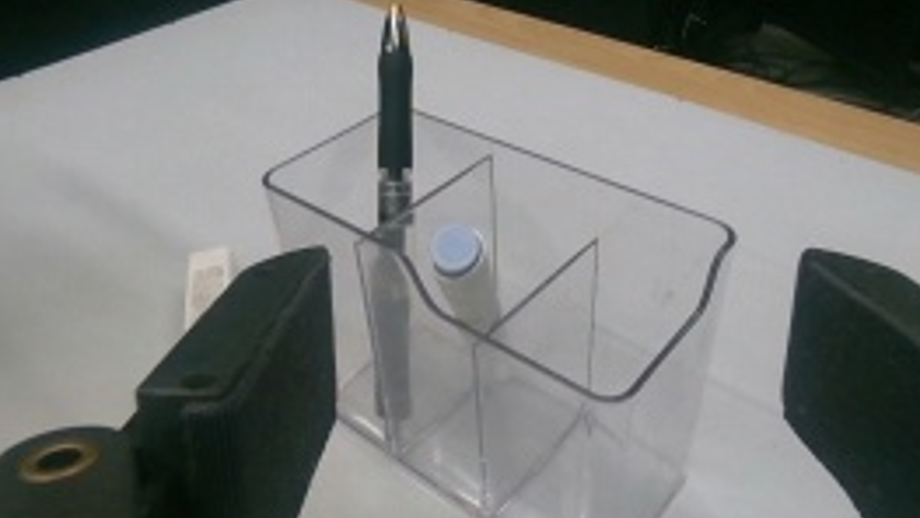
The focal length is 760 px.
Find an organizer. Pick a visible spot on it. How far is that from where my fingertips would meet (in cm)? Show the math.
Where the fingertips would meet: pixel (539, 296), depth: about 11.2 cm
Organizer: pixel (533, 404), depth: about 19.2 cm
Ahead = object depth - fingertip depth = 19.2 - 11.2 = 8.0 cm
Right of the fingertips: about 0.5 cm
Down from the fingertips: about 3.2 cm
Total distance = sqrt(ahead^2 + right^2 + down^2) = sqrt(8.0^2 + 0.5^2 + 3.2^2) = 8.6 cm
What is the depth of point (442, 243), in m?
0.157
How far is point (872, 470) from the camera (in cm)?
8.2
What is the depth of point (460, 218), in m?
0.241
